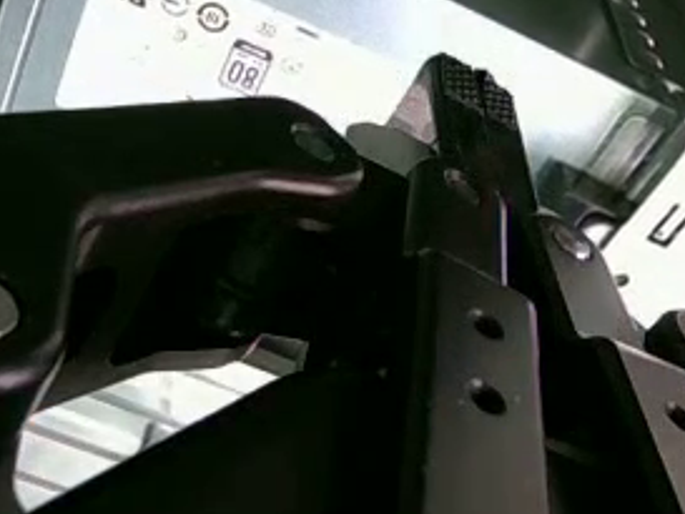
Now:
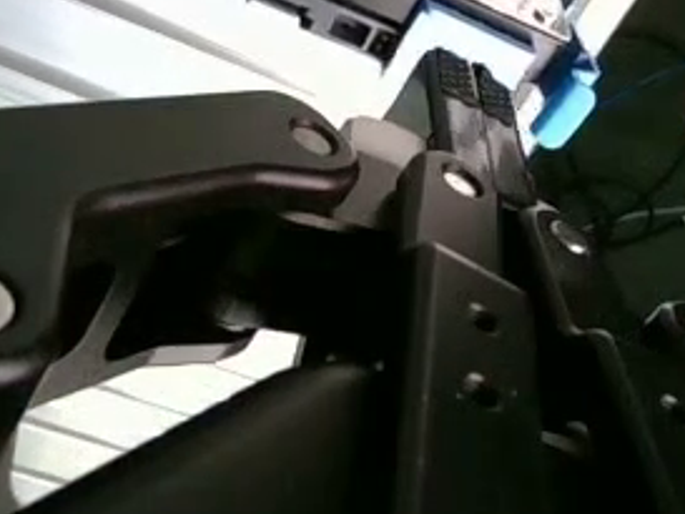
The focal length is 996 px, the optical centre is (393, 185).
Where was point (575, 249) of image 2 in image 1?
on the gripper
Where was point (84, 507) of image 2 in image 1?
on the gripper
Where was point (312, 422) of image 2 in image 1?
on the gripper
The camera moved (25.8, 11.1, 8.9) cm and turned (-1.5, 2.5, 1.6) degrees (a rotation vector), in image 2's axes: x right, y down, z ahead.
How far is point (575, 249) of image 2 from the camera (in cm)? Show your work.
In image 1: it moves with the camera, so can't triangulate
Estimated depth: about 12.5 cm
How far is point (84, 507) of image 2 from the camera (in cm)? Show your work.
In image 1: it moves with the camera, so can't triangulate
Estimated depth: about 6.7 cm
